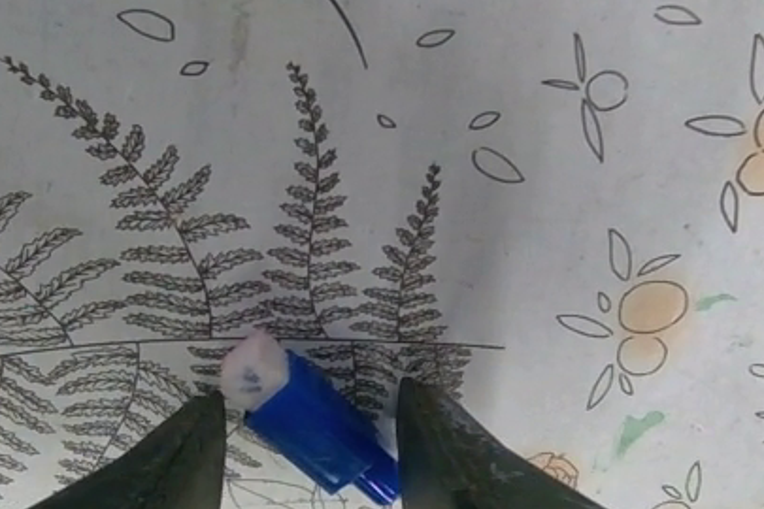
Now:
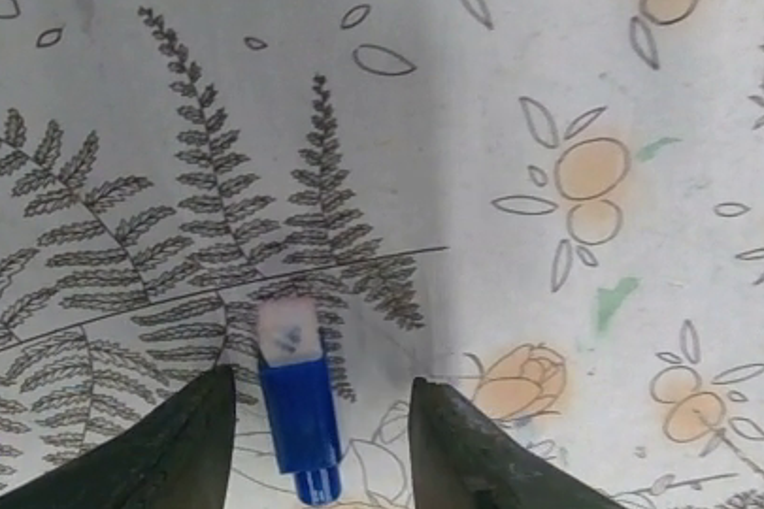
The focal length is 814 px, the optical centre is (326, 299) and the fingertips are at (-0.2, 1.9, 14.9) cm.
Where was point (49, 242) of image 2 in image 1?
[132, 258]
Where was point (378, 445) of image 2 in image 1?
out of view
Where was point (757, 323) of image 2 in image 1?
[757, 477]
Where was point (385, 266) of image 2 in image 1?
[443, 353]
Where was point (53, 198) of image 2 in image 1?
[149, 218]
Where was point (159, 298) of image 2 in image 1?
[221, 335]
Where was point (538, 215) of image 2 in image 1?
[594, 338]
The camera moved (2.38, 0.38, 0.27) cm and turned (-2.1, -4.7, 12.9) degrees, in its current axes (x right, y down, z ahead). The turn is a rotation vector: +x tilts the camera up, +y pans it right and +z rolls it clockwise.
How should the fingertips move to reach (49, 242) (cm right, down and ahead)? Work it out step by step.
In image 1: (132, 258)
Lens distortion: small
With the camera's turn undone = (132, 258) rotated by (2.1, 4.7, -12.9) degrees = (193, 266)
Disparity in x = 193 - 49 = 144 px
Pixels from centre = 193 - 326 = -133 px
Depth = (focal length * move right - pixels from centre * move ahead) / disparity = (814 * 2.38 - (-133) * 0.27) / 144 = (1937.32 - (-35.91)) / 144 = 1973.23 / 144 = 13.7 cm
Right of the camera = (x - centre x) * depth / focal length = (49 - 326) * 13.7 / 814 = -4.7 cm
Down from the camera = (y - centre y) * depth / focal length = (242 - 299) * 13.7 / 814 = -1.0 cm
Offset = (right, down, depth) - fingertips = (-4.7, -1.0, 13.7) - (-0.2, 1.9, 14.9) = (-4.5, -2.9, -1.2) cm
Between the fingers? no
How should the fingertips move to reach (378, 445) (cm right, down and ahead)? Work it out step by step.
In image 1: out of view, so can't triangulate
Depth by eye: about 16.1 cm
Right of the camera = (x - centre x) * depth / focal length = (378 - 326) * 16.1 / 814 = 1.0 cm
Down from the camera = (y - centre y) * depth / focal length = (445 - 299) * 16.1 / 814 = 2.9 cm
Offset = (right, down, depth) - fingertips = (1.0, 2.9, 16.1) - (-0.2, 1.9, 14.9) = (1.2, 1.0, 1.2) cm
Between the fingers? maybe
